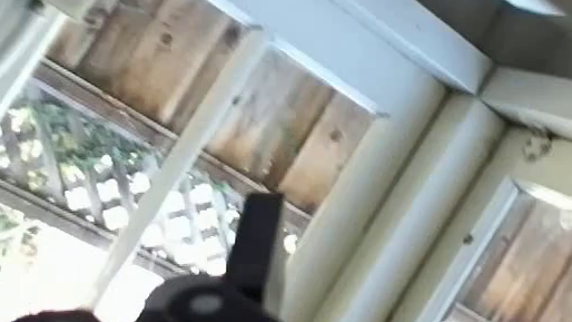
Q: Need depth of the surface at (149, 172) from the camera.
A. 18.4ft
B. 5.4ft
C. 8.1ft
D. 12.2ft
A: C
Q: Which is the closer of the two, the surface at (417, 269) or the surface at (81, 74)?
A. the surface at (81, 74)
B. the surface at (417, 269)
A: B
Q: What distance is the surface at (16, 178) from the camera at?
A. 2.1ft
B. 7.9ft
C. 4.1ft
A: B
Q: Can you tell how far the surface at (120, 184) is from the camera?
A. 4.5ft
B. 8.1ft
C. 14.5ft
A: B
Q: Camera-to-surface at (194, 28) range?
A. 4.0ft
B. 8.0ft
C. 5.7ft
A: B
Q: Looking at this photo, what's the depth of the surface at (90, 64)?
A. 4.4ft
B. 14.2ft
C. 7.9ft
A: C
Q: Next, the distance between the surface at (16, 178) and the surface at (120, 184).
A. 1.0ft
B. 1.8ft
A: A
